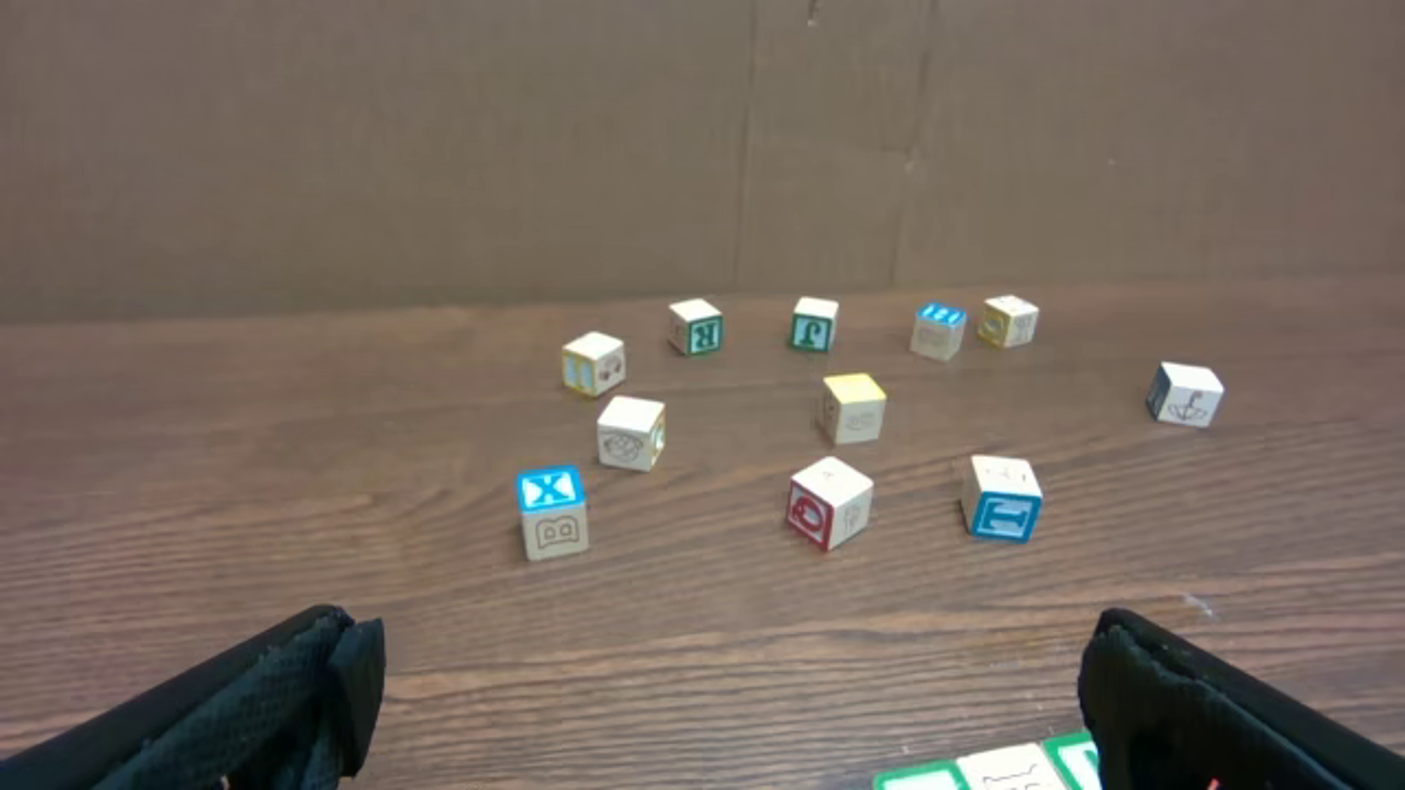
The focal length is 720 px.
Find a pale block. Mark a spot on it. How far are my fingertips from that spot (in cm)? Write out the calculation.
Where the fingertips would meet: pixel (698, 649), depth ≈ 9.5 cm
Pale block: pixel (631, 418), depth ≈ 39.5 cm
Forward = object depth - fingertip depth = 39.5 - 9.5 = 30.0 cm
Right of the fingertips ≈ -4.0 cm
Down from the fingertips ≈ -2.2 cm
Distance = √(forward² + right² + down²) = √(30.0² + (-4.0)² + (-2.2)²) = 30.3 cm
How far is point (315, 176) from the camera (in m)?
0.544
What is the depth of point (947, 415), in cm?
46.4
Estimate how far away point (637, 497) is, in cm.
38.5
